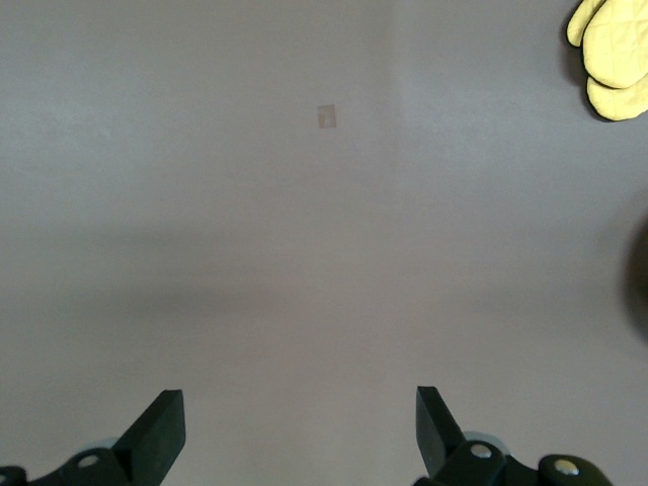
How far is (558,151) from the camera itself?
541 millimetres

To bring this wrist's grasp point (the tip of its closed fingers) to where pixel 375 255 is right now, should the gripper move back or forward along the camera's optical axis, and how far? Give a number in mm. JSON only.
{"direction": "forward", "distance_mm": 397}

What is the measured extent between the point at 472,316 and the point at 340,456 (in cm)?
30.5

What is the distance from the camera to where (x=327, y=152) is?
1.749 ft

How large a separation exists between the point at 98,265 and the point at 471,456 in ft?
1.903

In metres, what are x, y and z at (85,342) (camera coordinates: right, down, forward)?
(-0.357, 0.141, 0.575)

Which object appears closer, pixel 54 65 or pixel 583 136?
pixel 54 65

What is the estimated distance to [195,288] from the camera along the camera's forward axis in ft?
1.851

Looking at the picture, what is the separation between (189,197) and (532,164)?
47.8 centimetres

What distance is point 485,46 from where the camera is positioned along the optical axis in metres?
0.513

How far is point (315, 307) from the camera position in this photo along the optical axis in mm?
574

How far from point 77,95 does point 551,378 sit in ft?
2.607

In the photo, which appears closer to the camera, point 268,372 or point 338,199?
point 338,199

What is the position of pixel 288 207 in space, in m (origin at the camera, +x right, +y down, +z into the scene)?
(-0.054, -0.056, 0.545)

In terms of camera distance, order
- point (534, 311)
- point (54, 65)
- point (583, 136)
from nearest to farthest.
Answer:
1. point (54, 65)
2. point (583, 136)
3. point (534, 311)

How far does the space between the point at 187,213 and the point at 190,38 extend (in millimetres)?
226

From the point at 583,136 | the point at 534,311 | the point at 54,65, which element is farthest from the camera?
the point at 534,311

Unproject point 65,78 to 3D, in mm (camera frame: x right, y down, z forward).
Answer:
(-340, -220, 505)

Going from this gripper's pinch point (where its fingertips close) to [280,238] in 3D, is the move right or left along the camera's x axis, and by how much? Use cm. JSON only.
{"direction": "left", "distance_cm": 5.5}

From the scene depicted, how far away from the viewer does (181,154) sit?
0.528 meters

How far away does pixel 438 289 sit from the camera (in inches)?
22.61

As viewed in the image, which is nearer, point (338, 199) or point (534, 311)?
point (338, 199)

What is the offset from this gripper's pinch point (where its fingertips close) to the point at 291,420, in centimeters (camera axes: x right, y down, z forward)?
(-4.6, 20.8, 44.5)

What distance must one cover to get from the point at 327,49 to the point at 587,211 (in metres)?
0.430

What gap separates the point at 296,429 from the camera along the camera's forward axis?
61.3 cm

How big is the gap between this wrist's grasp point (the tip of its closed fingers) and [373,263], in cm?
40.9

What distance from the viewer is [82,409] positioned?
0.596 m
